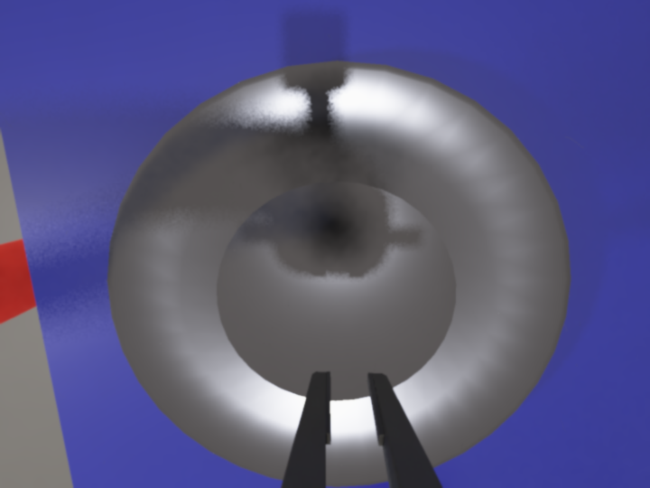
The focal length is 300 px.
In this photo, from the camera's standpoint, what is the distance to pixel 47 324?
19.8 centimetres

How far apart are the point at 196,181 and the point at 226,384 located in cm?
13.2

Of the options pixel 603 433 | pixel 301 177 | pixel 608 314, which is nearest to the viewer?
pixel 301 177

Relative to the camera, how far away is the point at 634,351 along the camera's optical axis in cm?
19.8

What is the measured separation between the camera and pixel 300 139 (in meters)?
0.154

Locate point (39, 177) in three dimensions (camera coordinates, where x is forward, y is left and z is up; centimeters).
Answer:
(17.2, 16.5, 3.8)

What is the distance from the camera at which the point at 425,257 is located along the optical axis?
0.178 metres

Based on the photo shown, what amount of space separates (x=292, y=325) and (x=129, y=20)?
18.8 centimetres

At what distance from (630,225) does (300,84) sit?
205 millimetres

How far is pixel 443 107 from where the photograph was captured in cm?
14.2

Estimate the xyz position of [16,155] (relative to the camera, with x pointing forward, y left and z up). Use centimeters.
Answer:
(16.9, 17.5, 5.0)

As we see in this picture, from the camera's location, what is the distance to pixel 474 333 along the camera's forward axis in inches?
7.32

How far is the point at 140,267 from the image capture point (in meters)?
0.168

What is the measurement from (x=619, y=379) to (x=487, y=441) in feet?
0.324

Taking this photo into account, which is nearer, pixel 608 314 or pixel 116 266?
pixel 116 266

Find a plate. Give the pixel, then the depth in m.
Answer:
[338, 266], 0.180 m

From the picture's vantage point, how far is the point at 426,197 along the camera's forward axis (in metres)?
0.166

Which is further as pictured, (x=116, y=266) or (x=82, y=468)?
(x=82, y=468)
